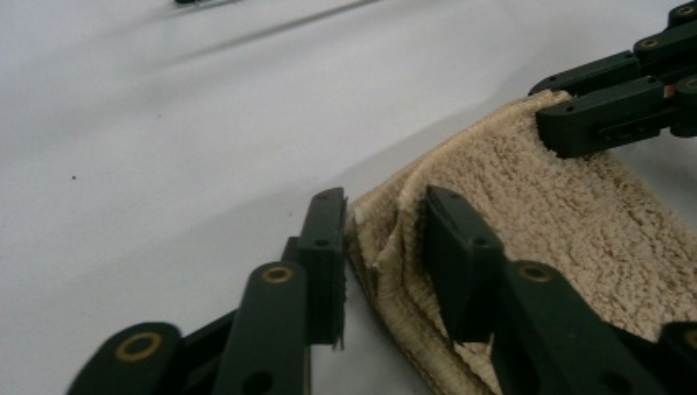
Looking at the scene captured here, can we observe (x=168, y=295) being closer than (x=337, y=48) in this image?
Yes

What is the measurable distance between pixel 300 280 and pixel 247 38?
0.11m

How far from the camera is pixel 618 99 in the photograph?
13.1 cm

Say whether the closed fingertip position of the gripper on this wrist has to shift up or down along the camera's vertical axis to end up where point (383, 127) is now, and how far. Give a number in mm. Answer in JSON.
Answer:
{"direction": "up", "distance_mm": 36}

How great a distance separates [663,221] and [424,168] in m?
0.11

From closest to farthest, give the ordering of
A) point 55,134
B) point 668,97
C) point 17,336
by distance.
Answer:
1. point 17,336
2. point 55,134
3. point 668,97

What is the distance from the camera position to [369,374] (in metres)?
0.10

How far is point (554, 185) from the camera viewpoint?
134mm

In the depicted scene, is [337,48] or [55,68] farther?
[337,48]

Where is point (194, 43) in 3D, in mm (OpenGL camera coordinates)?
(-58, 58, -133)

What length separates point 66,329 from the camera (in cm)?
8.7

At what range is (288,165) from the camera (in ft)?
0.41

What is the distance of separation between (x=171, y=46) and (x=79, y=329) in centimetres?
9.7

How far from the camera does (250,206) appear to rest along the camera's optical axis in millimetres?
114

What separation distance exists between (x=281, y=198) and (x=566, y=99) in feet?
0.40

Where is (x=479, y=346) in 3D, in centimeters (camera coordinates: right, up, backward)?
(3.3, -3.7, -8.9)

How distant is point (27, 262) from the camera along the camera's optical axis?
9.0 cm

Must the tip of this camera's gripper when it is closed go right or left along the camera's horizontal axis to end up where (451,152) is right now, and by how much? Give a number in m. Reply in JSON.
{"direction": "right", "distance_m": 0.025}

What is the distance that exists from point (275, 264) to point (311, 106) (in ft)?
0.27

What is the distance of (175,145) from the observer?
0.376 ft

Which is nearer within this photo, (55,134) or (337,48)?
(55,134)

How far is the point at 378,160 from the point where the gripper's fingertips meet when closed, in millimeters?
31

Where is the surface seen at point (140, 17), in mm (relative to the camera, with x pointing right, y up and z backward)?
(-77, 67, -131)

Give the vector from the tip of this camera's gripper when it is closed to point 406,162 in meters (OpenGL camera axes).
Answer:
(0.013, 0.021, -0.026)

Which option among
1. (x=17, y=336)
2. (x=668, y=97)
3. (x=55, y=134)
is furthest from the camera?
(x=668, y=97)

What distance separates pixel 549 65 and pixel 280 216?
17.6 cm

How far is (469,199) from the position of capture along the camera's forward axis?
11.5cm
